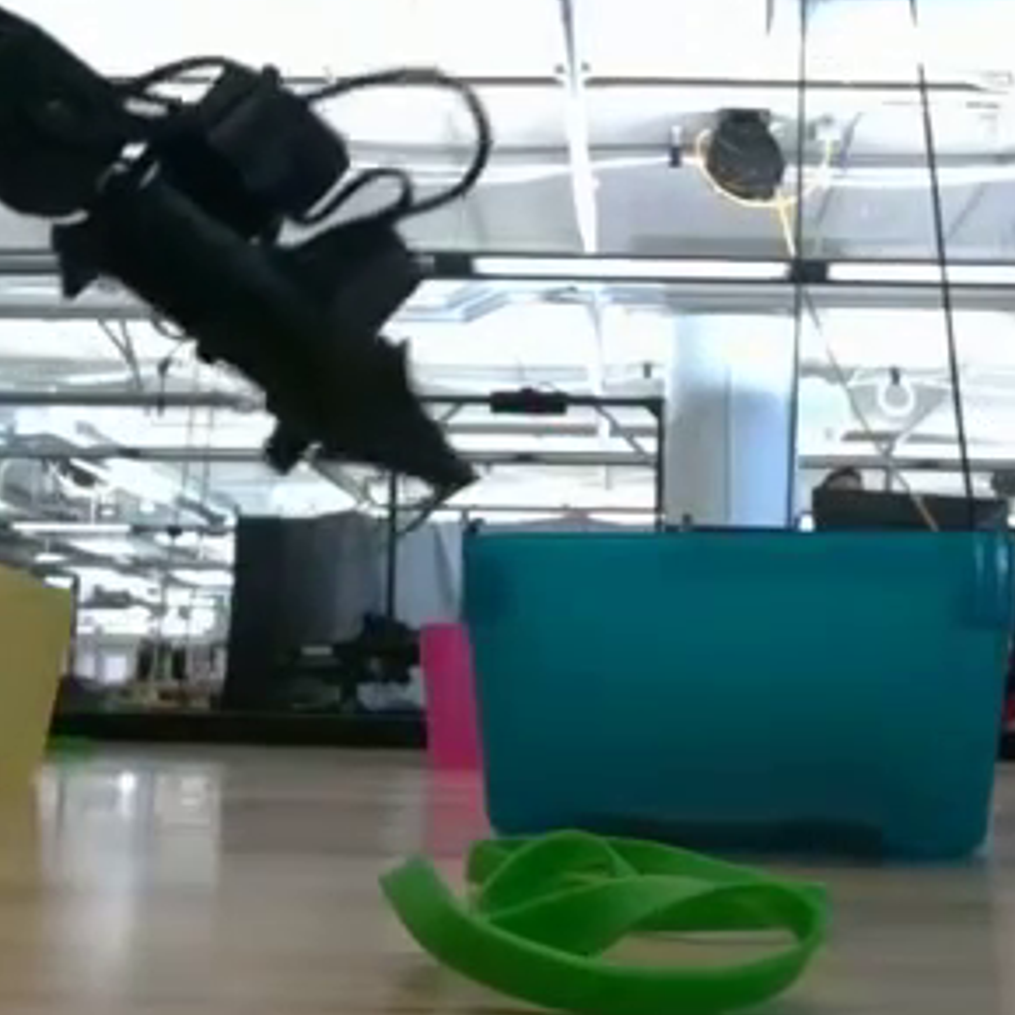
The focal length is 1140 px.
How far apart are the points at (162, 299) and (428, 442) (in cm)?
14.2
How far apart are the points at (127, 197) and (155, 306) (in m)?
0.050
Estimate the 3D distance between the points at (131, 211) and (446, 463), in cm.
18.7
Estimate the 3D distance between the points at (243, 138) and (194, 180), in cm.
3.3
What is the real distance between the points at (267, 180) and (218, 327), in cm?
8.6
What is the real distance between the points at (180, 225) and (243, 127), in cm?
6.5
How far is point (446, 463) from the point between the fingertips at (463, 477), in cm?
1.4
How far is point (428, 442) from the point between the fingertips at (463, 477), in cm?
2.8
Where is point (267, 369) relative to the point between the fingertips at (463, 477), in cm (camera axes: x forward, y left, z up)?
-4.5, 9.0, 4.9
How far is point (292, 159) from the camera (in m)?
0.578
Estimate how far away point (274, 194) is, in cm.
57.6
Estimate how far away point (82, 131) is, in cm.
50.7
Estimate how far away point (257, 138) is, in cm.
56.5
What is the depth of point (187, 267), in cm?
53.8
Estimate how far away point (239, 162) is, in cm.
55.8
